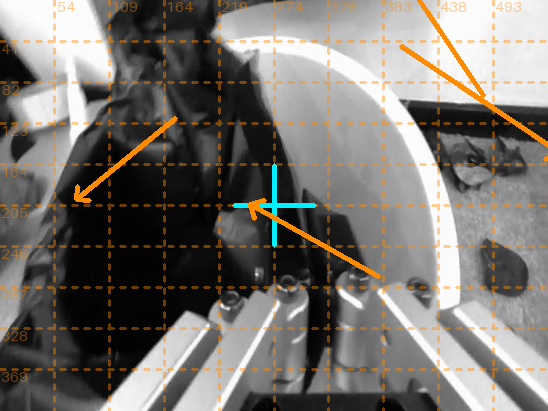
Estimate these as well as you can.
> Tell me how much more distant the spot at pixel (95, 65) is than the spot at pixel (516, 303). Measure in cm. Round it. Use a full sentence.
The spot at pixel (95, 65) sits deeper in the scene than the spot at pixel (516, 303), by 18 cm.
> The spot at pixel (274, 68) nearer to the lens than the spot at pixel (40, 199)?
Yes.
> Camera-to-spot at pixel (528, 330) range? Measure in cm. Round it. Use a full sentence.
The spot at pixel (528, 330) is at a depth of 36 cm.
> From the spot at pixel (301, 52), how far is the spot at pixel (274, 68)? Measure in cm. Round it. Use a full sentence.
The segment joining the spot at pixel (301, 52) and the spot at pixel (274, 68) has a length of 3 cm.
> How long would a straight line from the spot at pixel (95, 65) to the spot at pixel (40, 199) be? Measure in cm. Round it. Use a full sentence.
As the crow flies, the spot at pixel (95, 65) to the spot at pixel (40, 199) is 22 cm.
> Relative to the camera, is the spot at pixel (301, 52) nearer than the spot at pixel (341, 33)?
Yes.
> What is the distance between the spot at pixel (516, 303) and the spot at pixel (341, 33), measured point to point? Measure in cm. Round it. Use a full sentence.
From the spot at pixel (516, 303) to the spot at pixel (341, 33) it is 37 cm.
